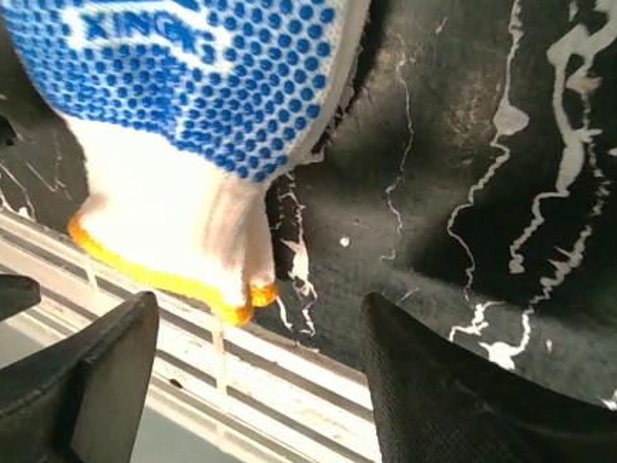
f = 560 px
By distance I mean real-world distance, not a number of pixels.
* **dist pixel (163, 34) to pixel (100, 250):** 7.5 cm.
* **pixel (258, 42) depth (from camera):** 12.2 cm.
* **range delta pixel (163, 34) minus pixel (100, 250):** -4.1 cm.
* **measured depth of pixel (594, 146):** 11.9 cm.
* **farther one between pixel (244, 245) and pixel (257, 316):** Pixel (257, 316).
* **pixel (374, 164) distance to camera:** 14.7 cm.
